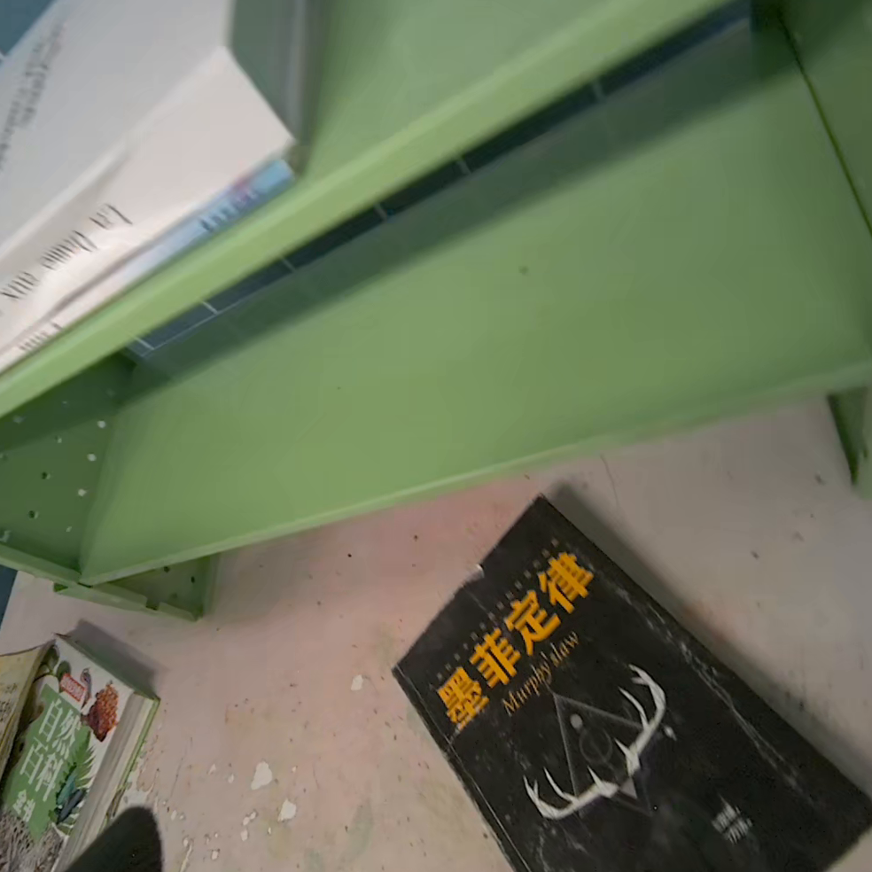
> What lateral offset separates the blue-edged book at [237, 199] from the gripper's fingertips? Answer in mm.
Approximately 44 millimetres left.
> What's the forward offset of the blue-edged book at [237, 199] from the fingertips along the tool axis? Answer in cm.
13.2 centimetres or so.
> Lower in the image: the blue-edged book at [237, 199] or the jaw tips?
The jaw tips are lower in the image.
